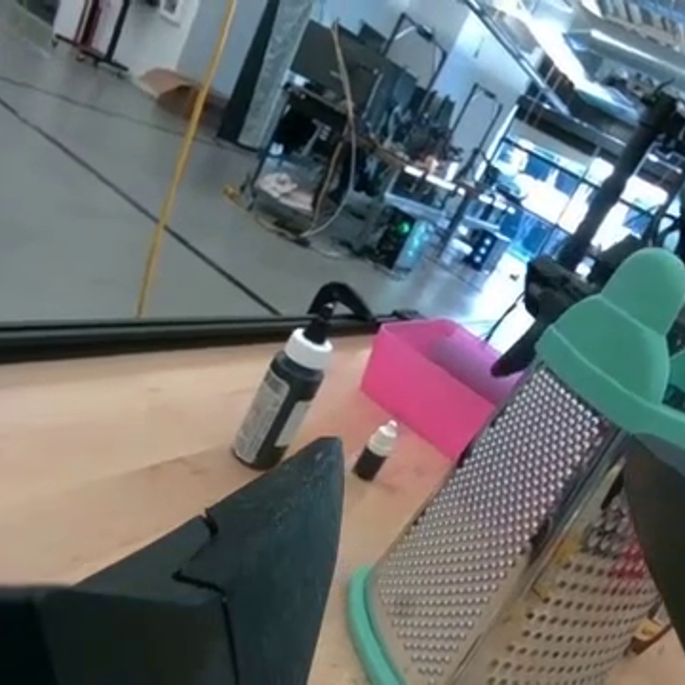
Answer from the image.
range to the grater (cm): 27
viewer distance to the small dark bottle at <377, 448> (cm): 46
the small dark bottle at <377, 448> sideways distance from gripper (cm): left 5
TCP correction for the grater (cm): right 3; down 14
